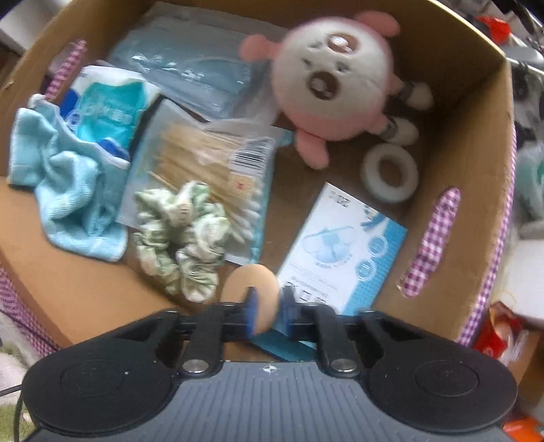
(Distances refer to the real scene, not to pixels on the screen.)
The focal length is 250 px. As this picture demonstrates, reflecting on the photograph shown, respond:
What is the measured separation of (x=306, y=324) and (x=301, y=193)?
0.116m

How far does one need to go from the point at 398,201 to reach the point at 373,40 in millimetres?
123

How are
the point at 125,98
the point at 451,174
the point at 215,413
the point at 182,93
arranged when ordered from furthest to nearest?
the point at 182,93 > the point at 125,98 > the point at 451,174 > the point at 215,413

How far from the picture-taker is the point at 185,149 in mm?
185

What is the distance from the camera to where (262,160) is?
174 millimetres

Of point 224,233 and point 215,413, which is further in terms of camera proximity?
point 224,233

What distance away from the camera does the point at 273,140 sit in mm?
176

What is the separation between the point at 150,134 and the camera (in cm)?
18.8

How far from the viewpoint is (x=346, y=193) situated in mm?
175

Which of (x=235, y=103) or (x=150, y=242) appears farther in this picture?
(x=235, y=103)

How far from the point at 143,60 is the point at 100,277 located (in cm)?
21.0

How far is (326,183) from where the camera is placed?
177mm

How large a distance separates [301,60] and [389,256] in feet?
0.482

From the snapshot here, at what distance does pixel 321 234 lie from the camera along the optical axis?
0.568 ft

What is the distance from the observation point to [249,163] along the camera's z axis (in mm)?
175

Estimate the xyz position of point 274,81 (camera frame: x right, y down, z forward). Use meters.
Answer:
(0.003, -0.104, 0.154)

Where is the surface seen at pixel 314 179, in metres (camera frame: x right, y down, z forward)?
(0.033, -0.041, 0.189)

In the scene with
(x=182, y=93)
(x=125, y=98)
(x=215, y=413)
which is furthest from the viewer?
(x=182, y=93)

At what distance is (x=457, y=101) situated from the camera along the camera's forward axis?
150 millimetres

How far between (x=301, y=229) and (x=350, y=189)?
0.170ft

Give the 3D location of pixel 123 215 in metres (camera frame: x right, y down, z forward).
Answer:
(-0.125, -0.014, 0.190)

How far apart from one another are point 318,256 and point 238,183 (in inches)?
2.98
